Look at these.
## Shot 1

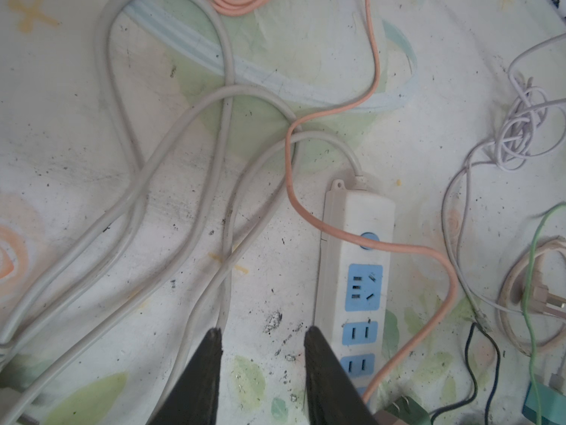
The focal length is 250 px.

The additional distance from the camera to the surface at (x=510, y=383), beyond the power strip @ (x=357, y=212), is 15.4 cm.
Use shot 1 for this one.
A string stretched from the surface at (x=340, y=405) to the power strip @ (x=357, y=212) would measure 14.7 cm.
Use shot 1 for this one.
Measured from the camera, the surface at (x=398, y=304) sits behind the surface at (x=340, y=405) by 19.9 cm.
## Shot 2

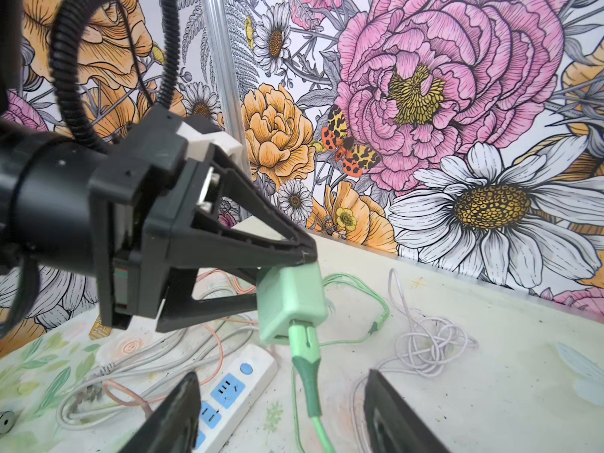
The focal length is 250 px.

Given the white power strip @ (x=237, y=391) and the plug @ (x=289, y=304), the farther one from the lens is the white power strip.
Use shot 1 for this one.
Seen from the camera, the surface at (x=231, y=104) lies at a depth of 17.7 cm.
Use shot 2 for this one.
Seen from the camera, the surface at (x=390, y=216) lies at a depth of 59.8 cm.
